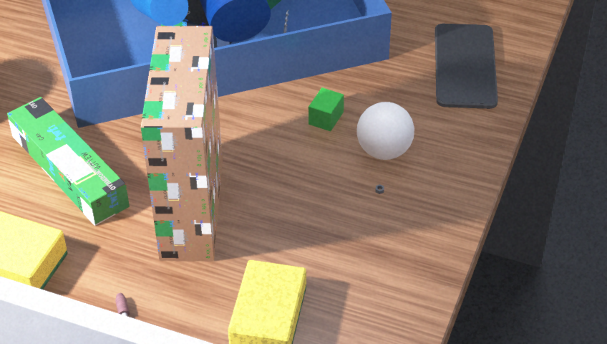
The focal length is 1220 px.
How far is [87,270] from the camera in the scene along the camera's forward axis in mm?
1320

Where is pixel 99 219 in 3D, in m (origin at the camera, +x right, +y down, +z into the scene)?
(-0.227, 0.053, 1.362)

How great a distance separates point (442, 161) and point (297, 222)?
0.193m

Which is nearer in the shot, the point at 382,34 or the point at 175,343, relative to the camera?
the point at 175,343

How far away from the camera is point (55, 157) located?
1.385 meters

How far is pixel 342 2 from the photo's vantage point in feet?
5.370

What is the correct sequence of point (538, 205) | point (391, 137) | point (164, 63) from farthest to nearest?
point (538, 205) → point (391, 137) → point (164, 63)

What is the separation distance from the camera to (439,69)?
1.533 metres

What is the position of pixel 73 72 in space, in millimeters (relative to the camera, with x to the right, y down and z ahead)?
(-290, -126, 1542)

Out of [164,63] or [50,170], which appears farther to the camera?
[50,170]

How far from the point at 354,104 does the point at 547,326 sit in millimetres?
986

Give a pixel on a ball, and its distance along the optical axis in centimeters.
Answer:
(385,130), 138.7 centimeters

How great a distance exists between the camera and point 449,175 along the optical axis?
141.6 centimetres

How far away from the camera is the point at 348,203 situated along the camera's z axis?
4.547 feet

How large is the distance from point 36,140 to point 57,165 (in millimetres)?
50

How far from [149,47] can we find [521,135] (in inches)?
19.11

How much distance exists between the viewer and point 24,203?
139.0 centimetres

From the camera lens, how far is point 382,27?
1.519 meters
